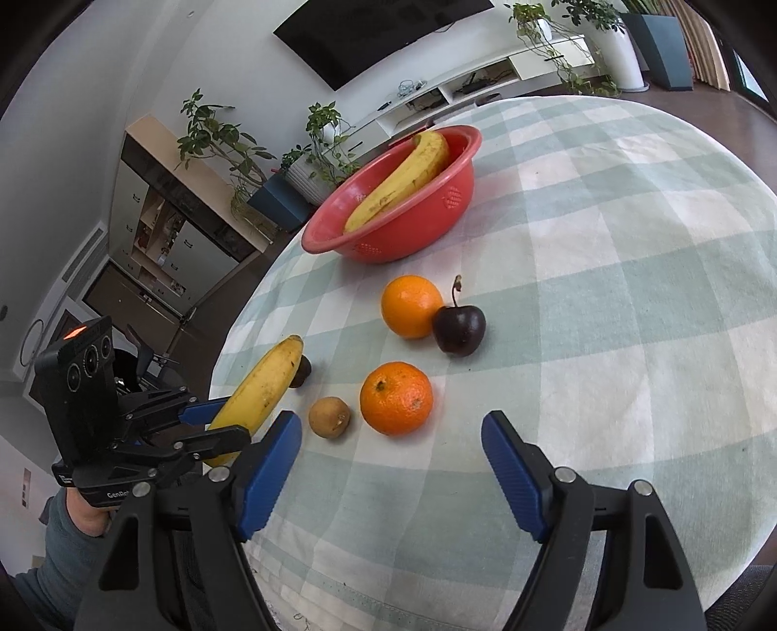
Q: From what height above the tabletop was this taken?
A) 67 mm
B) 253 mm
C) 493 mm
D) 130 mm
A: D
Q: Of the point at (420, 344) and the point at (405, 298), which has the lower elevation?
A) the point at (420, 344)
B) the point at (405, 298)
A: A
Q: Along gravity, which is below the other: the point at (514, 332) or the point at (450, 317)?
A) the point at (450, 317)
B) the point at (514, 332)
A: B
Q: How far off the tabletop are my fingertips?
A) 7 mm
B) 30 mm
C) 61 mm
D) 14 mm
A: B
